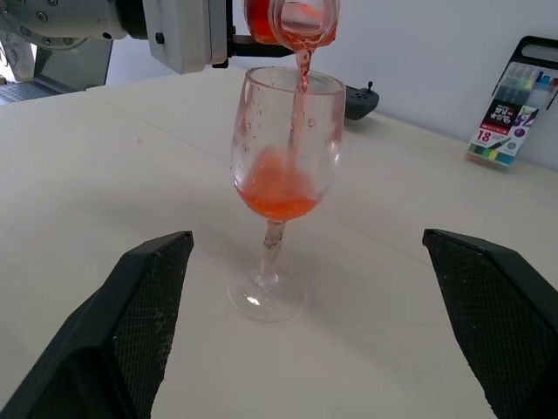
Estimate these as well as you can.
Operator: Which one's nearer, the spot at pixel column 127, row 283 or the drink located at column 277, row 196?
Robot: the spot at pixel column 127, row 283
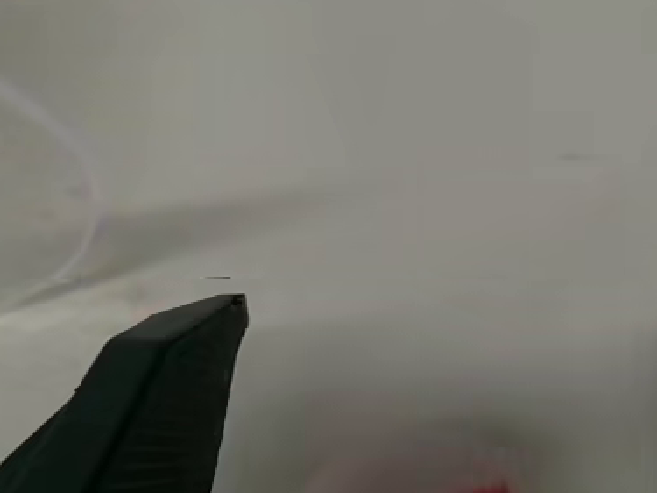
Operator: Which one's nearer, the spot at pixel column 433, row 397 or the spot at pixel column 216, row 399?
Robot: the spot at pixel column 216, row 399
